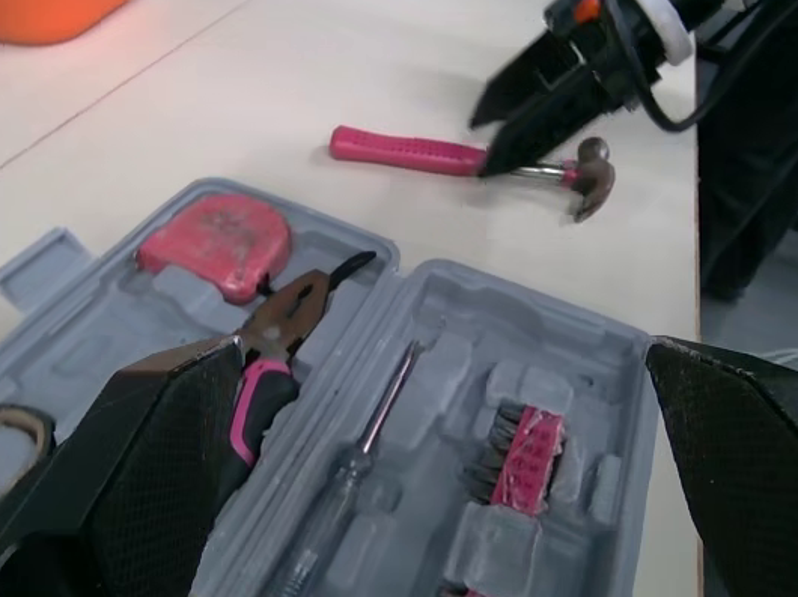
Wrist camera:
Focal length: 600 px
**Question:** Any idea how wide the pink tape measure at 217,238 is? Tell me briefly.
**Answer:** 0.06 m

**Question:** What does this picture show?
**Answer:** An open grey plastic tool case holding pink and black hand tools sits on a pale table, with a pink-handled hammer lying beyond it and a black robotic gripper above the hammer.

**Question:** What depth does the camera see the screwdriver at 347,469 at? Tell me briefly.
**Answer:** That's 0.22 m.

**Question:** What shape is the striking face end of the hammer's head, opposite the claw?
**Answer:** Round

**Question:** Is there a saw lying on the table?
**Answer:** No, there isn't.

